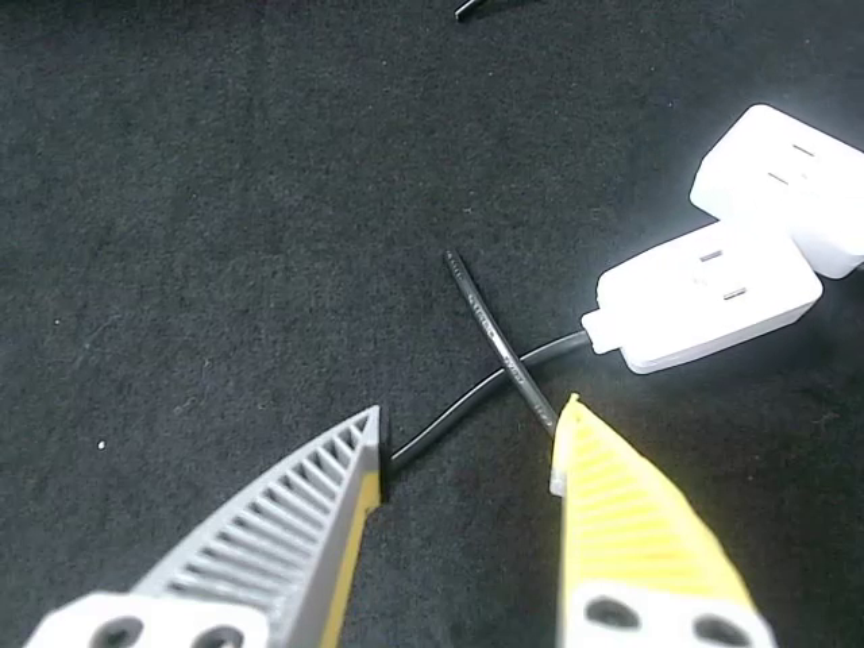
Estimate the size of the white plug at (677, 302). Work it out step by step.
Real size ≈ 5.6 cm
Endpoints: (590, 337), (800, 254)
Size in the image = √((800 − 590)² + (337 − 254)²) = 226 px
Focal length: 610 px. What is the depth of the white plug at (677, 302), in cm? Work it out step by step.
Distance = focal length × real size / size in the image = 610 × 5.6 / 226 = 15.1 cm
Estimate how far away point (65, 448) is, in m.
0.192
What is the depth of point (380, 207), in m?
0.208
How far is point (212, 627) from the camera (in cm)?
7.0
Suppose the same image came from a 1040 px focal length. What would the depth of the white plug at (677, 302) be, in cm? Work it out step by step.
Distance = focal length × real size / size in the image = 1040 × 5.6 / 226 = 25.8 cm
